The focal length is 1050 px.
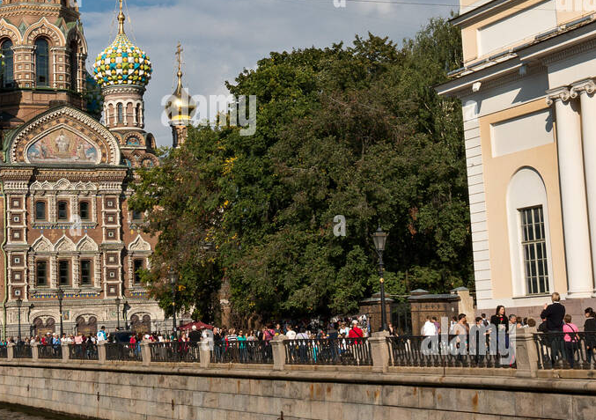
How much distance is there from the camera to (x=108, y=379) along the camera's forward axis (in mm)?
30766

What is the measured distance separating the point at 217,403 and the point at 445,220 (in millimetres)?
10183

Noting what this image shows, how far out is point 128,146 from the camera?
73313 mm

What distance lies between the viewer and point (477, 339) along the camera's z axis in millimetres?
17380

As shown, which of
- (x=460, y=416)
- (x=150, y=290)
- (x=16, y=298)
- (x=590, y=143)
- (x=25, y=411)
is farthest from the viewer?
(x=16, y=298)

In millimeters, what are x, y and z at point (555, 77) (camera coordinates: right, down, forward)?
(5358, -2773, 22433)

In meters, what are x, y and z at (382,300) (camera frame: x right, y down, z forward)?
(1.79, 1.93, 22.87)

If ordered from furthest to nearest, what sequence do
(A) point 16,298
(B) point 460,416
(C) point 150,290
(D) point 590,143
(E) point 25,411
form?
(A) point 16,298 → (C) point 150,290 → (E) point 25,411 → (D) point 590,143 → (B) point 460,416

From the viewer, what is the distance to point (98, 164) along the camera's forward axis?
233ft

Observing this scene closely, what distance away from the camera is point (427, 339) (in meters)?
18.4

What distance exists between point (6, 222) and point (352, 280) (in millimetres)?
41079

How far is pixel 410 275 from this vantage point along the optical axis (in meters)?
32.7

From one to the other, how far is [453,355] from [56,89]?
2416 inches

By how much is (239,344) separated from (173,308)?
23807mm

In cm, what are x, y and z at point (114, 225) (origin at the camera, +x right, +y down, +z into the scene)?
(-1244, 109, 7067)

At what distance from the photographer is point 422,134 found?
33.7 metres

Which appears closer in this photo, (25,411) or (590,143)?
(590,143)

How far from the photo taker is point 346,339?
2103 cm

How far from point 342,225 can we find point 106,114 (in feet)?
152

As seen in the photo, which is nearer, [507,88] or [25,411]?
[507,88]

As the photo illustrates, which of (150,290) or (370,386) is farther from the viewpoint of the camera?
(150,290)

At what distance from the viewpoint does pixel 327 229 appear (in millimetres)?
32488

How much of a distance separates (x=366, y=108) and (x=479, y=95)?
784cm
